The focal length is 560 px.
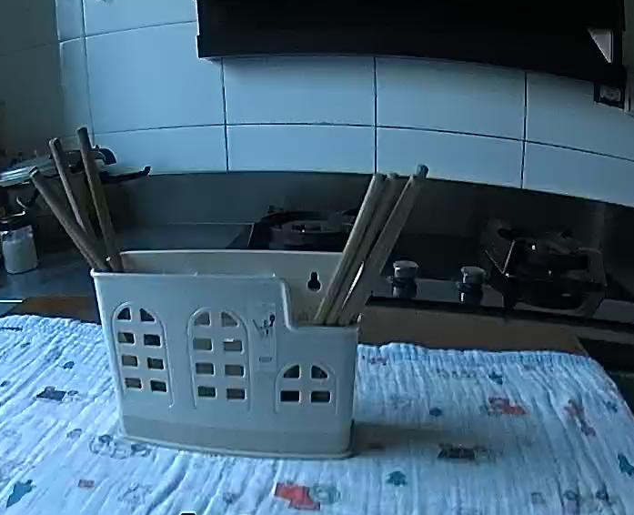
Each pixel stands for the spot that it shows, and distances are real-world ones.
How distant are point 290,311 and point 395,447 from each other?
146 mm

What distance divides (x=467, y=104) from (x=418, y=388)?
83.5 centimetres

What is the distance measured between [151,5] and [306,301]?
1.03 meters

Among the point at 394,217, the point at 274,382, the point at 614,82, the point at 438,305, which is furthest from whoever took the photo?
the point at 614,82

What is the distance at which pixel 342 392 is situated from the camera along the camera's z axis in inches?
15.60

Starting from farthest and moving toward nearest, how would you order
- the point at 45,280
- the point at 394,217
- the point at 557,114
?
the point at 557,114 > the point at 45,280 > the point at 394,217

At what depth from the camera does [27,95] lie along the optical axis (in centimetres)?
125.3

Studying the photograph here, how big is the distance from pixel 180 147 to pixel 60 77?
0.36 metres

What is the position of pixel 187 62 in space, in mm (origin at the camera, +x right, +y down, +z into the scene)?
(-269, -455, 1206)

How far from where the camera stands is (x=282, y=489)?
0.37 metres

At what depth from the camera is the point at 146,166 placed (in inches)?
50.47

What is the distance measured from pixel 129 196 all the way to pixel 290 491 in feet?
3.43

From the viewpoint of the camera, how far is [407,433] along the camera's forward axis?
445mm

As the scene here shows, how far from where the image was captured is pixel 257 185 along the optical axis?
49.05 inches

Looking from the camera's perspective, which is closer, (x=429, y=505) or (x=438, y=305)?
(x=429, y=505)

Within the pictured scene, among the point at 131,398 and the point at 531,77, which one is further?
the point at 531,77

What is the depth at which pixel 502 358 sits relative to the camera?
59.0 cm

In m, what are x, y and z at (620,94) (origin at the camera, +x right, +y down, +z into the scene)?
(0.697, -0.406, 1.113)

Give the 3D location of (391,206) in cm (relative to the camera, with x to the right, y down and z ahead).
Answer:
(4.2, -3.0, 31.4)

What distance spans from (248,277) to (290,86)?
3.029ft

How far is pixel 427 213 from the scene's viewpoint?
3.997 feet

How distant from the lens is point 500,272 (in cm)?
96.4

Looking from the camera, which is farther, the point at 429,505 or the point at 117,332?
the point at 117,332
